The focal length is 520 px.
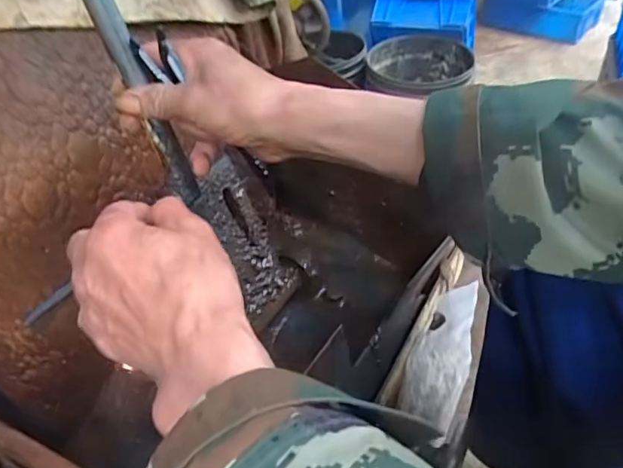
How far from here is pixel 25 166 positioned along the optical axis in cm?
39.6

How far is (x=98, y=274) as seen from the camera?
0.872ft

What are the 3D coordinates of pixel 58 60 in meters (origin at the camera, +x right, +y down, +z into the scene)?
(-0.205, -0.140, 0.422)

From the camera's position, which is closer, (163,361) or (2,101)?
(163,361)

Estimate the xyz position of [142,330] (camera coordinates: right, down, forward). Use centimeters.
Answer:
(-8.3, 4.7, 25.4)

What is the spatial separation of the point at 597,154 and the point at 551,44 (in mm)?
2595

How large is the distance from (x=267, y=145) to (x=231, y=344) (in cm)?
17.2

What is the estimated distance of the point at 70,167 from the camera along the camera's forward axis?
428 millimetres

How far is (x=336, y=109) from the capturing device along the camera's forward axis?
1.096ft

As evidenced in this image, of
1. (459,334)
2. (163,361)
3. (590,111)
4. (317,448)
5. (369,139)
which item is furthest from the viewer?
(459,334)

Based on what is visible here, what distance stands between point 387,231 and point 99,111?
33.9cm

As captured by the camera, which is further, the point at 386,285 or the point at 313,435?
the point at 386,285

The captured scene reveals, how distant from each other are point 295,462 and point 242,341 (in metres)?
0.061

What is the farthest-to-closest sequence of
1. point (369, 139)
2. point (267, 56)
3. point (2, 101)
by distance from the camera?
point (267, 56), point (2, 101), point (369, 139)

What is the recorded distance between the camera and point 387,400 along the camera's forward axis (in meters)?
0.474

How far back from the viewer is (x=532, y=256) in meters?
0.303

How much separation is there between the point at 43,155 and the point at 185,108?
0.135 meters

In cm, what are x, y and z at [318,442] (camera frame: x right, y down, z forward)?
(0.3, 7.7, 19.2)

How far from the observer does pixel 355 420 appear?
0.212m

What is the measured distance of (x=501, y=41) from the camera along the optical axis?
7.576ft

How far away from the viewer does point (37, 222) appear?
0.411 metres

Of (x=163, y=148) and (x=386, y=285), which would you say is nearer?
(x=163, y=148)

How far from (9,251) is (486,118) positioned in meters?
0.356
